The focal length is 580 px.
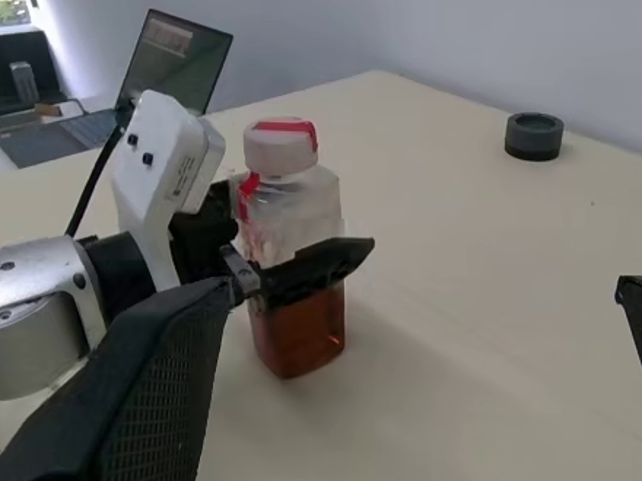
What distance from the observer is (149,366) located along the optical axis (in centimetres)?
6.9

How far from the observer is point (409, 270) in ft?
1.484

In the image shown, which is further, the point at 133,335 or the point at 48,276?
the point at 48,276

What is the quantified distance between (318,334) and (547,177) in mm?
355

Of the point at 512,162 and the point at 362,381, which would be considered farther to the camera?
the point at 512,162

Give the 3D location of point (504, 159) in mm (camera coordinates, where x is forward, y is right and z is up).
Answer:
(620, 203, 90)

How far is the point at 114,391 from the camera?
0.065 metres

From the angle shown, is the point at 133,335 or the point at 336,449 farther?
the point at 336,449

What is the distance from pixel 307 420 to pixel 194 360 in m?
0.266

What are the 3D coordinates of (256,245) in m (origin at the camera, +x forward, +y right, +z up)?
(0.294, -0.032, -0.003)

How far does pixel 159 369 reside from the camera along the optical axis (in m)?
0.072

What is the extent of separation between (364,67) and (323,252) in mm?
633

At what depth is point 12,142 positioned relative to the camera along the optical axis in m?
0.938

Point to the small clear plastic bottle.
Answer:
(294,249)

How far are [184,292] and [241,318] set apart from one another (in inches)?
12.82

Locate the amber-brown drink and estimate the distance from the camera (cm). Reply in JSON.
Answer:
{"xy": [299, 325], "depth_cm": 33.8}

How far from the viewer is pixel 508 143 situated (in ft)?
2.057

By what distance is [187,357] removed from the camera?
80 millimetres

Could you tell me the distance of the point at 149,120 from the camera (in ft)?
0.797
